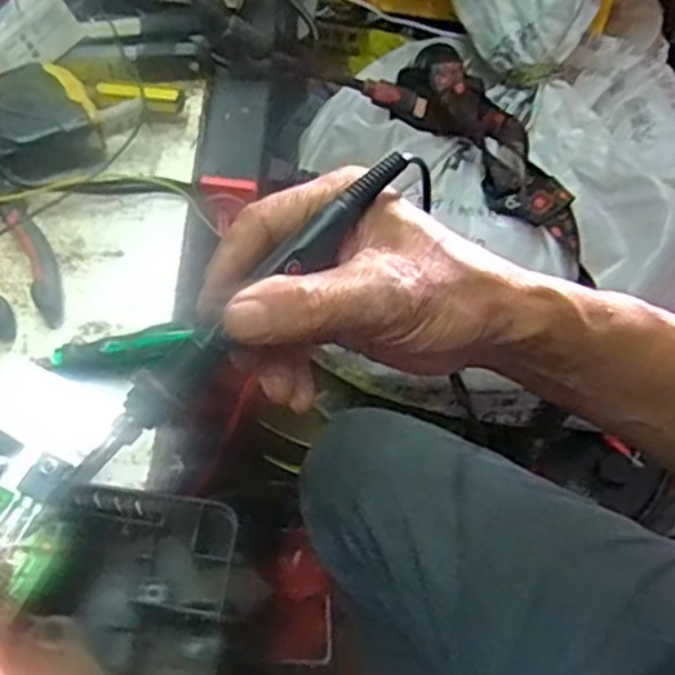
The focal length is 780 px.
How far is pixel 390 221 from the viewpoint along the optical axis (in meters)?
0.33

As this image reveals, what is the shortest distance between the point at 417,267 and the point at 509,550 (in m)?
0.30

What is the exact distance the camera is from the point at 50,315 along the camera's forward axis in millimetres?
431

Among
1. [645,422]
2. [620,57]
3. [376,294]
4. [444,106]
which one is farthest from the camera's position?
[620,57]

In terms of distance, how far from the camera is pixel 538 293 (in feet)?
1.16

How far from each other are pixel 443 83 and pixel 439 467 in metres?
0.30

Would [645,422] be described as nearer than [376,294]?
No

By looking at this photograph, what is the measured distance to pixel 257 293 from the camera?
31.1 cm

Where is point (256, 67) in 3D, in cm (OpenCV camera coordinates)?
(-5.9, -19.1, 54.9)

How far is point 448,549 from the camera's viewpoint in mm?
565

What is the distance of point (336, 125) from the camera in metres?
0.66

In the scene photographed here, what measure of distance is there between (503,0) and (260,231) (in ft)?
1.46

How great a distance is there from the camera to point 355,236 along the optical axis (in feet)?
1.10

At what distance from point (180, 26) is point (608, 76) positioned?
378 millimetres

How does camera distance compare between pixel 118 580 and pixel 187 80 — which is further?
pixel 187 80

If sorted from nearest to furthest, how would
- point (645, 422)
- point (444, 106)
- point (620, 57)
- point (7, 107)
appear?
1. point (645, 422)
2. point (7, 107)
3. point (444, 106)
4. point (620, 57)

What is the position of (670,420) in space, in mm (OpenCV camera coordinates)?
(153, 38, 393)

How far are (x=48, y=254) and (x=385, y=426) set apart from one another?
0.966 feet

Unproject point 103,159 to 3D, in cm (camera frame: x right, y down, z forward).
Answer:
(-15.3, -11.6, 49.4)

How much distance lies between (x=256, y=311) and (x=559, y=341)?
0.14 metres

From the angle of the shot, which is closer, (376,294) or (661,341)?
(376,294)

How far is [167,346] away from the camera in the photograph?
0.40 m

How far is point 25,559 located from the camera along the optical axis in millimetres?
306
